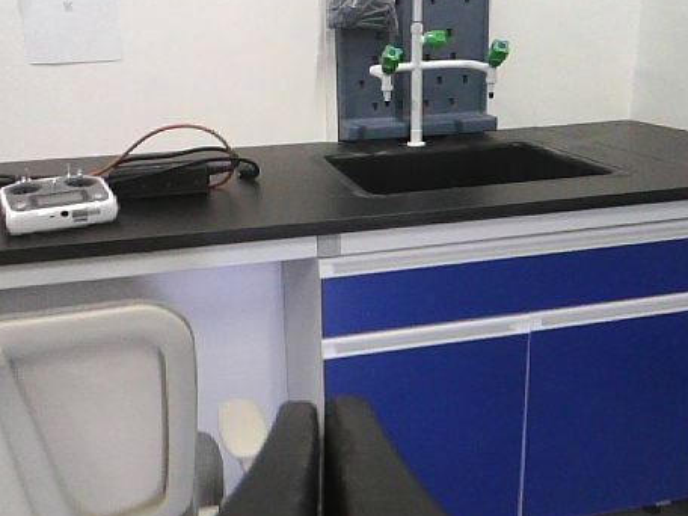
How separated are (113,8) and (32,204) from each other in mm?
724

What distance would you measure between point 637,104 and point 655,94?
0.255 ft

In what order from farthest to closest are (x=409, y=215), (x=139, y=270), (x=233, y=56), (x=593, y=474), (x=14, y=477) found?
1. (x=233, y=56)
2. (x=593, y=474)
3. (x=409, y=215)
4. (x=139, y=270)
5. (x=14, y=477)

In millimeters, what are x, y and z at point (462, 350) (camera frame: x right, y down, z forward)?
(210, 165, 1329)

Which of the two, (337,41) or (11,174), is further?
(337,41)

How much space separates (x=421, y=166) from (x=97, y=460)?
105.6 cm

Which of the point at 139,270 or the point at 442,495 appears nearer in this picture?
the point at 139,270

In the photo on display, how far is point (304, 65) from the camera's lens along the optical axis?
5.958 ft

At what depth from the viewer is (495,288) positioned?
4.293ft

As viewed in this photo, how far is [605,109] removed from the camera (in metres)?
2.07

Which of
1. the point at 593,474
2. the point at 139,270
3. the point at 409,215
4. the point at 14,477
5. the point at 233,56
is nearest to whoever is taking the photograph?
the point at 14,477

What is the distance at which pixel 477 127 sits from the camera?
1.88 meters

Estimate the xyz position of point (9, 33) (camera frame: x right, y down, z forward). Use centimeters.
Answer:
(-73.2, -49.1, 162.6)

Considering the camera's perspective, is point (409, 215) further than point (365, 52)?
No

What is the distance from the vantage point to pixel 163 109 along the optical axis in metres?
1.77

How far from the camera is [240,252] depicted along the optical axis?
115.3cm

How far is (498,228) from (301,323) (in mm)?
403

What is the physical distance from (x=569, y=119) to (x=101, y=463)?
1713 mm

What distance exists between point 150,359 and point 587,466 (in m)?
1.12

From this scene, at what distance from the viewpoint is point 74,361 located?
604 mm

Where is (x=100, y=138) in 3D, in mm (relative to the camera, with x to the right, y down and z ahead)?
(-575, -283, 1749)

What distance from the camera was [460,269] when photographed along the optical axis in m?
1.28

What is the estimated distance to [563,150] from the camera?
5.542 ft
